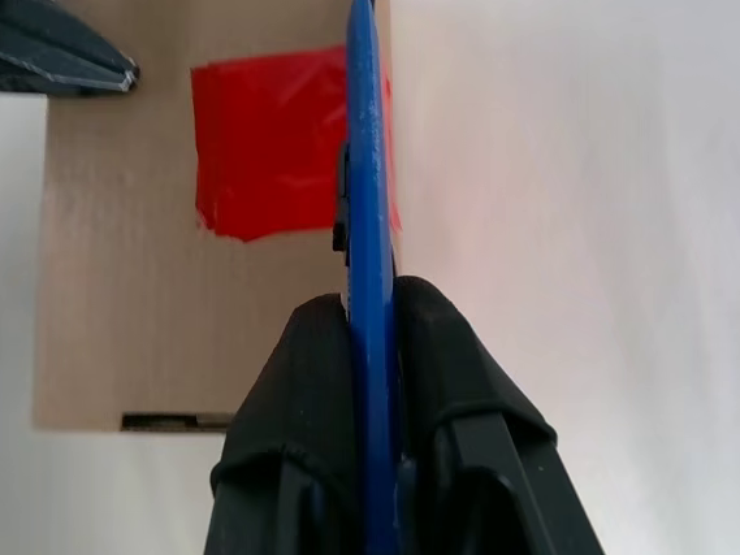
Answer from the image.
What's the difference between how far the spot at (649, 146) is and how far the spot at (442, 329) is from the camera?
Answer: 12.6 centimeters.
The blue cutter at (370, 160) is how far from the camera?
Answer: 8.8 centimeters.
please estimate depth for the spot at (241, 66)
Answer: 12.3 centimeters.
Next: depth of the spot at (658, 356) minus depth of the spot at (228, 183).
Answer: 7.5 centimeters.
